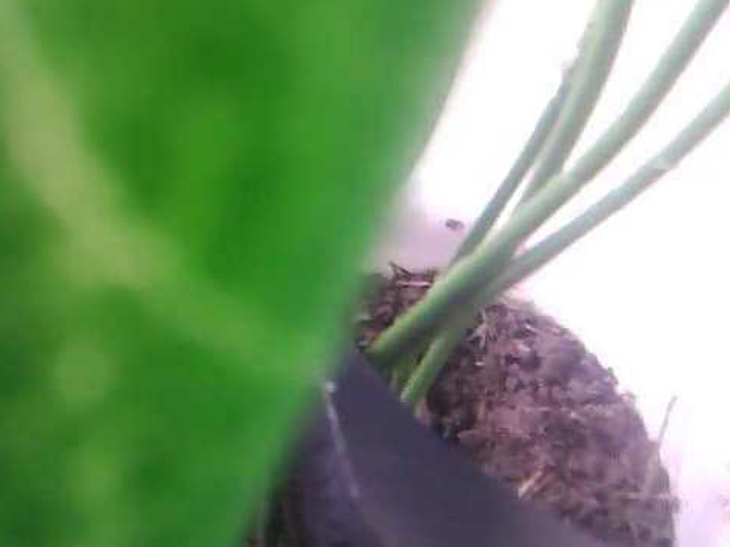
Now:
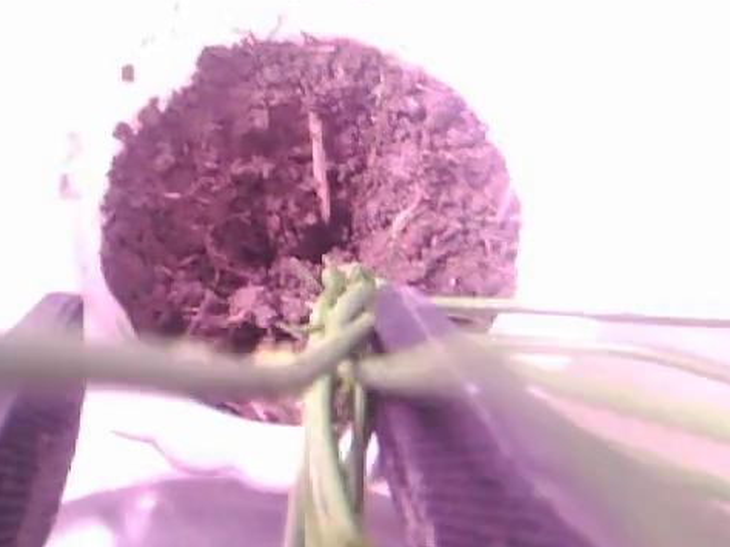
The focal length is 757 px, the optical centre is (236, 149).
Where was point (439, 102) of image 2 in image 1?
[554, 347]
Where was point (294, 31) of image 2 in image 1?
[383, 263]
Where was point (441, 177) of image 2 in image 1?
[566, 439]
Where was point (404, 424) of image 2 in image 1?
on the gripper
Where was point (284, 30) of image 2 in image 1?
[369, 259]
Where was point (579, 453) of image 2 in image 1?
on the gripper
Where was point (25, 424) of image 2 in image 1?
on the gripper
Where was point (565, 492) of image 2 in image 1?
on the gripper
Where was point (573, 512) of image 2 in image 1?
on the gripper
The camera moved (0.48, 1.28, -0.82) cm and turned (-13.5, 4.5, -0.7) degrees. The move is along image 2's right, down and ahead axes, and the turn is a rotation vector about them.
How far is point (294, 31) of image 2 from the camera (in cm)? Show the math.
In image 1: (383, 263)
Lens distortion: small
With the camera's turn undone = (383, 263) rotated by (13.5, -4.5, 0.7) degrees = (321, 85)
Parallax in y = 85 − 31 = 54 px
Pixels from centre = 85 − 149 = -64 px
Depth = (focal length × move down − pixels from centre × move ahead) ÷ parallax = (757 × 1.28 − (-64) × (-0.82)) ÷ 54 = (968.96 − 52.48) ÷ 54 = 916.48 ÷ 54 = 17.0 cm
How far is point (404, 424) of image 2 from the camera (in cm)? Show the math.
In image 1: it moves with the camera, so can't triangulate
Depth ≈ 10.4 cm
